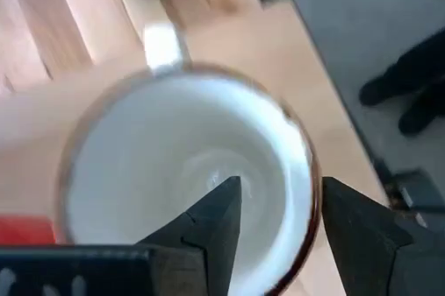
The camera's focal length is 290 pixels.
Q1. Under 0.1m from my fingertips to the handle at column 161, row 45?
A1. yes

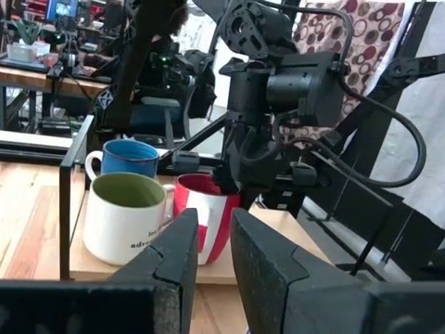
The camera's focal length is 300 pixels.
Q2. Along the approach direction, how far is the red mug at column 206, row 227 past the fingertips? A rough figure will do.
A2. 0.22m

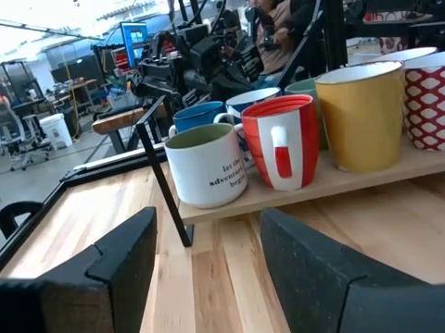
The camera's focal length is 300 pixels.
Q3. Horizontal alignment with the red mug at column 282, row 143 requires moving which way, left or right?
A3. right

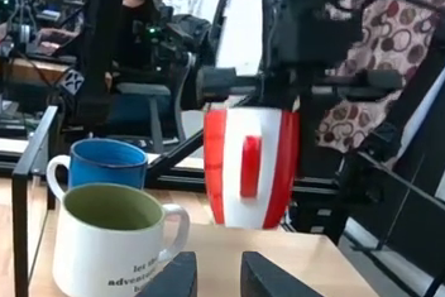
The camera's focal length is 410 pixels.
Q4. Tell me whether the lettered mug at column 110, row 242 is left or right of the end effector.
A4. left

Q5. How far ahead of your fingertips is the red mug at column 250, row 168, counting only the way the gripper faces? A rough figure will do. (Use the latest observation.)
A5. 0.24m

